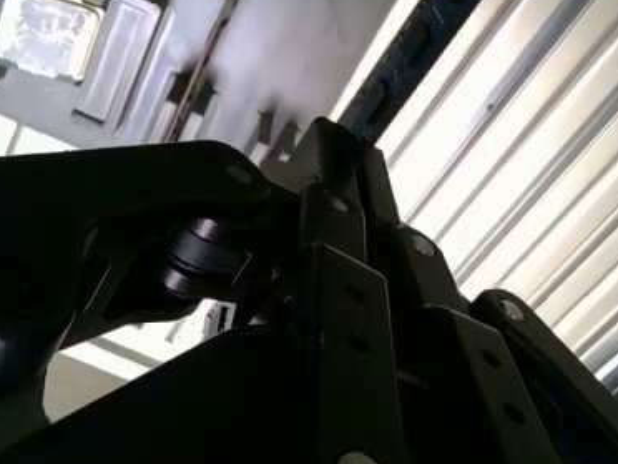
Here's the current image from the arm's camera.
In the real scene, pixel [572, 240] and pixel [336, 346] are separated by 24.1 cm, point to point.
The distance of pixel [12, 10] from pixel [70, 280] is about 18.1 cm.
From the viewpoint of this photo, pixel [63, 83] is 24.4 cm away.
